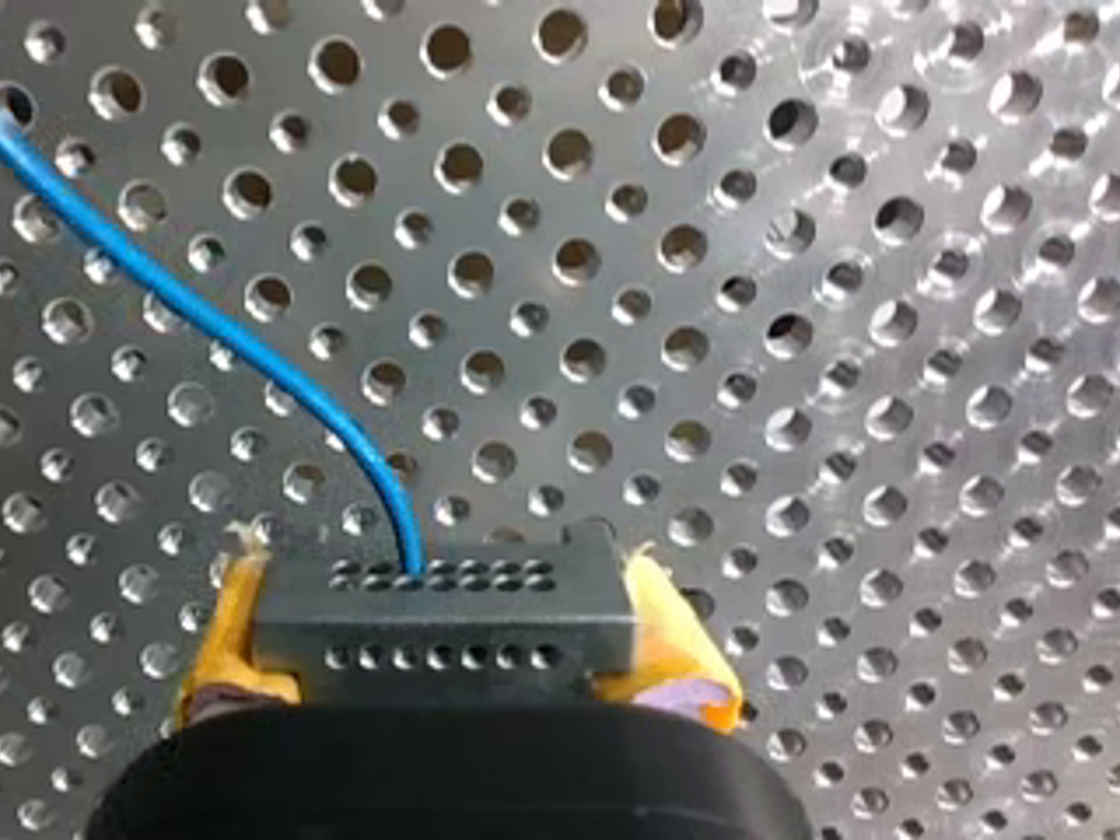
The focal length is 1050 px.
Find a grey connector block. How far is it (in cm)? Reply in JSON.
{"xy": [495, 631], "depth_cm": 10.9}
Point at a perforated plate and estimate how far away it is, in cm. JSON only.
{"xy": [705, 264], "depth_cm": 20.3}
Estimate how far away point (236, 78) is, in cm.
19.4
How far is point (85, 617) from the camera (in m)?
0.236
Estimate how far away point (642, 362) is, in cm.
21.1
